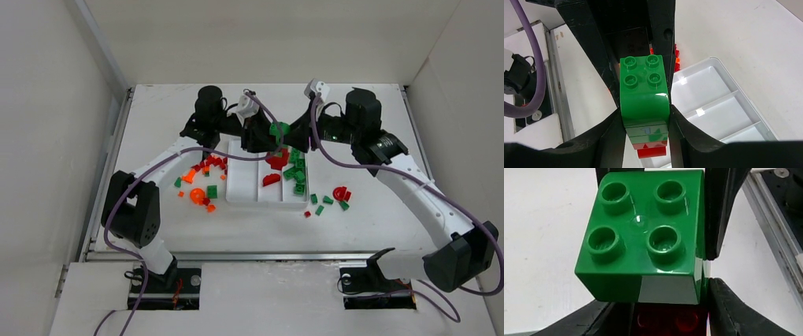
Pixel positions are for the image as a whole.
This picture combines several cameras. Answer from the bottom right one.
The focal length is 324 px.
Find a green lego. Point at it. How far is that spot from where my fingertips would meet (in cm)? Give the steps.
Where the fingertips would meet: pixel (669, 284), depth ≈ 14.9 cm
Green lego: pixel (642, 240), depth ≈ 8.9 cm
Ahead = object depth - fingertip depth = 8.9 - 14.9 = -6.0 cm
Right of the fingertips ≈ -0.5 cm
Down from the fingertips ≈ -1.9 cm
Straight-line distance = sqrt(ahead^2 + right^2 + down^2) = sqrt((-6.0)^2 + (-0.5)^2 + (-1.9)^2) = 6.3 cm
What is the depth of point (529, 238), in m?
0.500
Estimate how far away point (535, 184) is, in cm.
57.7
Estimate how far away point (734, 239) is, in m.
0.522
